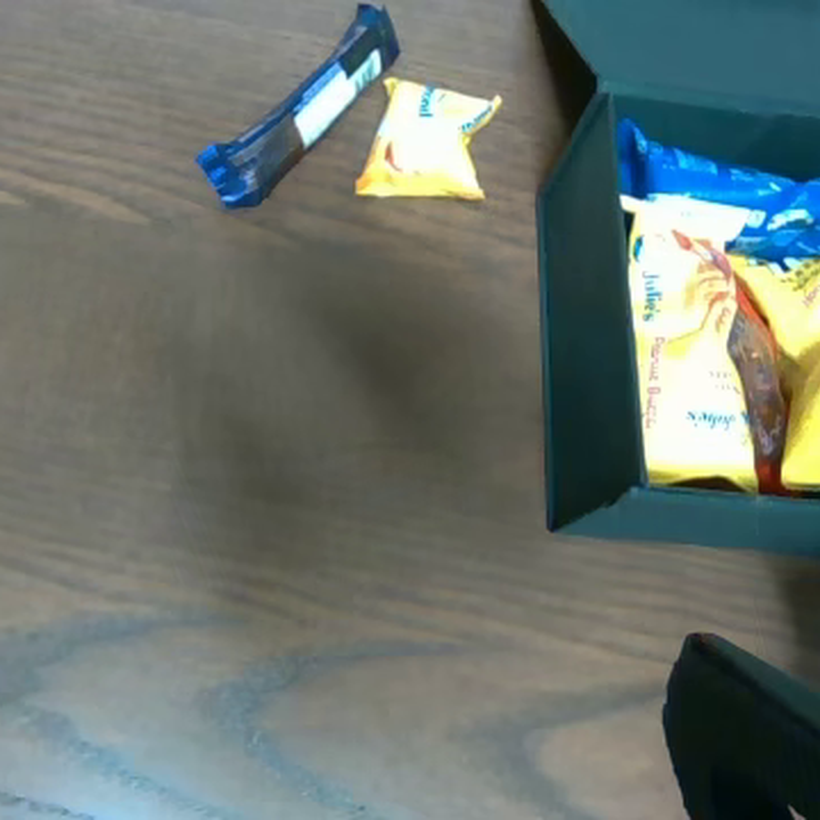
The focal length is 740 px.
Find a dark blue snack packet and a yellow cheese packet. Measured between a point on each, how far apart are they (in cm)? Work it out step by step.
Dark blue snack packet: pixel (242, 162), depth: about 35.4 cm
Yellow cheese packet: pixel (420, 167), depth: about 36.5 cm
Gap in the image plane: about 8.6 cm
Depth gap = 36.5 - 35.4 = 1.1 cm
Distance = sqrt(gap in the image plane^2 + depth gap^2) = sqrt(8.6^2 + 1.1^2) = 8.7 cm
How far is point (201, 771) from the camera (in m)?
0.286
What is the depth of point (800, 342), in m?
0.340
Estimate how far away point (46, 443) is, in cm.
32.5
